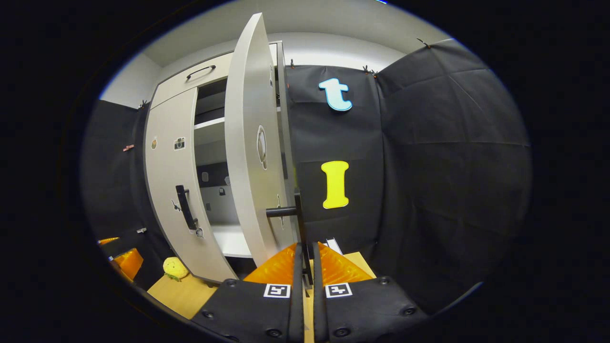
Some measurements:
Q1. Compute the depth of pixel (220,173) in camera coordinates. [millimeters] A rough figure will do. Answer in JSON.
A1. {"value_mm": 410}

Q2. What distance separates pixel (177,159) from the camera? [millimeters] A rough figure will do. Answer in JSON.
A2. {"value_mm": 205}

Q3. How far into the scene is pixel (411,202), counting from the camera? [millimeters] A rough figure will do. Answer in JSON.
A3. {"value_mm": 454}

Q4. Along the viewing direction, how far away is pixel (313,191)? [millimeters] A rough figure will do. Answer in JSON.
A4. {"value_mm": 581}

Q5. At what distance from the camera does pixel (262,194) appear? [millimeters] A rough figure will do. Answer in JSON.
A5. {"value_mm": 89}

